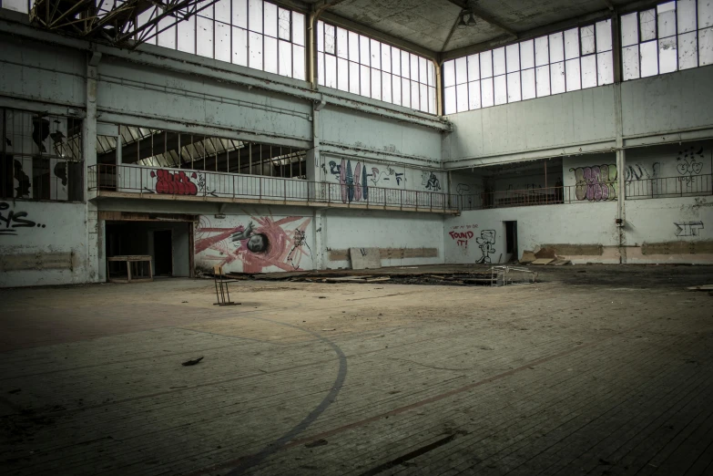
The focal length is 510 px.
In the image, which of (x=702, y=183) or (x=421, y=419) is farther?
(x=702, y=183)

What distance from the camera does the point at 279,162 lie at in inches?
962

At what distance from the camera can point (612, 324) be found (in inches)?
258

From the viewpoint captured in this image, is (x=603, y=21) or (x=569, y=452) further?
(x=603, y=21)

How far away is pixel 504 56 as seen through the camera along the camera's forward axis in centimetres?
3033

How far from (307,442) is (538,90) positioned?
30027mm

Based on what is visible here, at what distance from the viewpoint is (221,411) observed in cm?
336

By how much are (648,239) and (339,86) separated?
17511 mm

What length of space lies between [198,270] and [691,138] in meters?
23.9

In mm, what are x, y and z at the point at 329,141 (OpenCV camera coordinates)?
(-1414, -4972, 26359)

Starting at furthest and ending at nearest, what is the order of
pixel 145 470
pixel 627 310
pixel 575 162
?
pixel 575 162
pixel 627 310
pixel 145 470

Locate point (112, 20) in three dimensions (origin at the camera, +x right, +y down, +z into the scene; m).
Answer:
(-8.44, -7.51, 17.61)

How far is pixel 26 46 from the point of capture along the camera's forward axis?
1709cm

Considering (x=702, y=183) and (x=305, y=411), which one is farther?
(x=702, y=183)

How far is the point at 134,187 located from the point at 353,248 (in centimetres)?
1192

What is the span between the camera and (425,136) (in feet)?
105

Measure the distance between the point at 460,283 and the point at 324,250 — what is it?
41.3 ft

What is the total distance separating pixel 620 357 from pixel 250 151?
805 inches

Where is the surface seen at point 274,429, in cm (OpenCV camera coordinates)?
(-49, 113, 302)

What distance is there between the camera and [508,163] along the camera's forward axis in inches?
1216

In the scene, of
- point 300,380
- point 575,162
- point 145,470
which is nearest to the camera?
point 145,470

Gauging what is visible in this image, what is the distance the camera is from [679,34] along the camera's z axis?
964 inches

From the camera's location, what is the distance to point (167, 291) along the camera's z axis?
1441 cm
